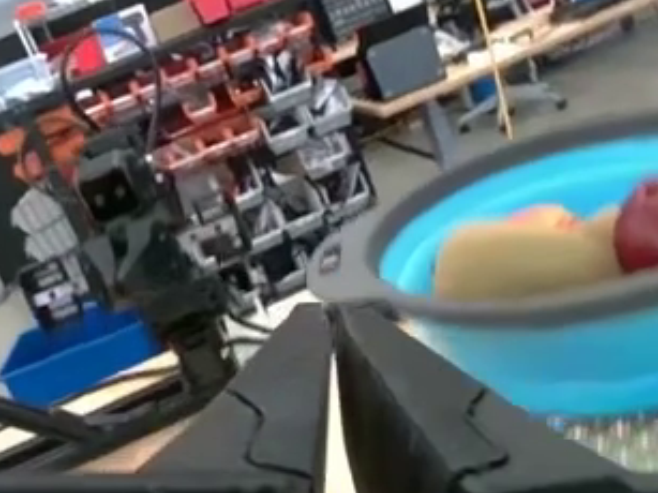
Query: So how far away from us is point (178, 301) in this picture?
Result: 0.692 m
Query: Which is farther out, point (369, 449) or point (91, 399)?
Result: point (91, 399)
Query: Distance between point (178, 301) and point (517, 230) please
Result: 0.478 m
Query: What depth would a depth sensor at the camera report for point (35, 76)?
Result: 2.664 m
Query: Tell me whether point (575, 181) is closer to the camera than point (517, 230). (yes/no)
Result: no
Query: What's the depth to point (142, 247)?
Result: 0.524 m
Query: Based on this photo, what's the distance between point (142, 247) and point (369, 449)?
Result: 0.464 m
